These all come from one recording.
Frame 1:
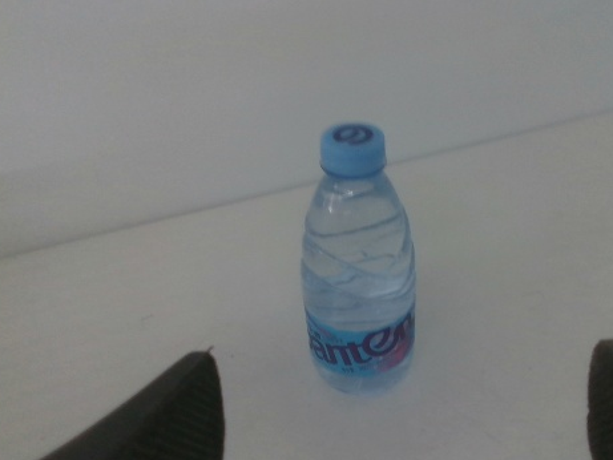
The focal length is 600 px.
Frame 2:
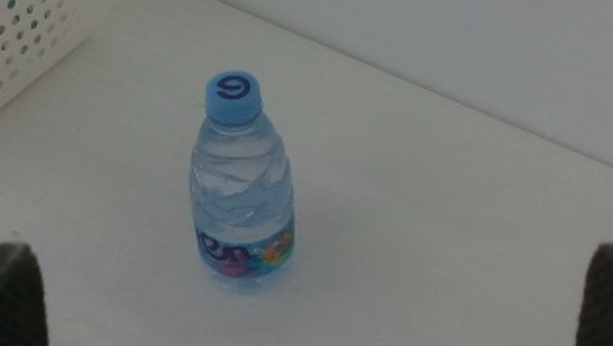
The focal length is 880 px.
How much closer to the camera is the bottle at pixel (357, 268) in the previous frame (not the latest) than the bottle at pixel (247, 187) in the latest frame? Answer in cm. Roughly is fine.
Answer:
19 cm
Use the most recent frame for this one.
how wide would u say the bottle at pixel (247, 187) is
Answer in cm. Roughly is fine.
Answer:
approx. 6 cm
